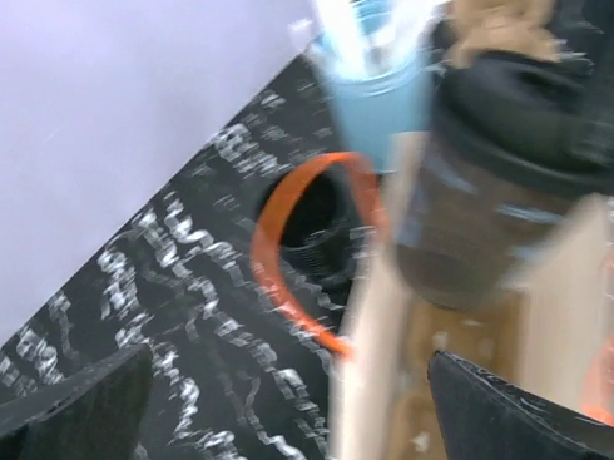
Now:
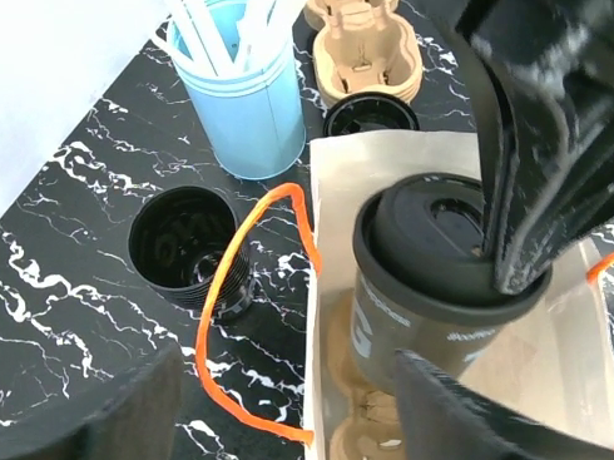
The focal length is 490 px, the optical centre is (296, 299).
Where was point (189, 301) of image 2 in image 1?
[300, 261]
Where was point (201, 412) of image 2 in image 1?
[295, 362]
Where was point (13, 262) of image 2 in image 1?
[174, 215]
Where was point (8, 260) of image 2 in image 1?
[170, 213]
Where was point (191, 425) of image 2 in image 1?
[283, 371]
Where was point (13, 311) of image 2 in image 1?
[164, 256]
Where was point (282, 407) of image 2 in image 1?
hidden
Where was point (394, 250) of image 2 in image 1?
moved
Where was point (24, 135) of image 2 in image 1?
[199, 115]
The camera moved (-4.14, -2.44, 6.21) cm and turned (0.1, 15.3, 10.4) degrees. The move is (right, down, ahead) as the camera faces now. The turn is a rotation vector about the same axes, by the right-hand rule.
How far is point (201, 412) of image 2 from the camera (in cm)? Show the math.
In image 1: (295, 362)
Lens distortion: small
Corrected for the turn = (295, 362) rotated by (-0.1, -15.3, -10.4) degrees = (174, 376)
Parallax in y = 376 - 412 = -36 px
Pixels from centre = 376 - 299 = 77 px
Depth = (focal length * move down - pixels from centre * move ahead) / parallax = (490 * (-2.44) - 77 * 6.21) / (-36) = (-1195.6 - 478.17) / (-36) = -1673.77 / (-36) = 46.5 cm
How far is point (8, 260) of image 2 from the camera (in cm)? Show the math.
In image 1: (170, 213)
Lens distortion: small
Corrected for the turn = (170, 213) rotated by (-0.1, -15.3, -10.4) degrees = (1, 244)
Parallax in y = 244 - 260 = -16 px
Pixels from centre = 244 - 299 = -55 px
Depth = (focal length * move down - pixels from centre * move ahead) / parallax = (490 * (-2.44) - (-55) * 6.21) / (-16) = (-1195.6 - (-341.55)) / (-16) = -854.05 / (-16) = 53.4 cm
